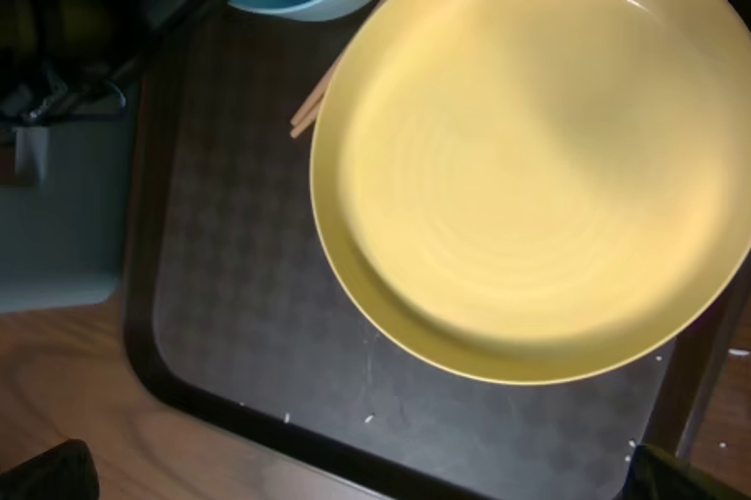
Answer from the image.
What forward distance along the gripper's pointing direction separates the fingertips from the black tray at [256, 352]? (Unit: centimetres) Leave out the unit.
19.0

What side-to-side motion aligns the claw with the yellow plate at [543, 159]? (Unit: centimetres) Leave out the unit. Use signs: + is right.
8.4

Along the line the hand is pointing, how far ahead of the fingertips does the yellow plate lie? (Unit: centimetres) Leave out the unit.
17.0

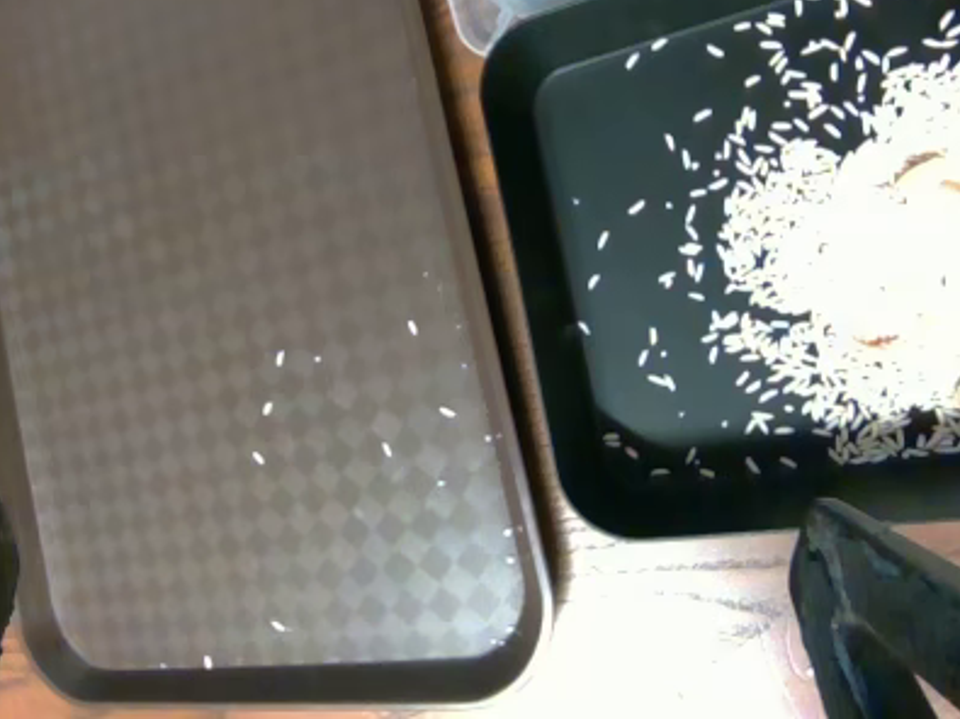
What forward distance along the gripper's pointing direction separates the fingertips from the black tray at [577, 122]? (Unit: centimetres) Leave out the unit.
24.0

What side-to-side motion aligns the claw with the brown tray at [258, 474]? (Unit: centimetres) Leave out the unit. Count right as positive.
-6.6

Along the line the hand is pointing, how far ahead of the fingertips does the brown tray at [258, 474] lie? (Unit: centimetres) Leave out the unit.
23.0

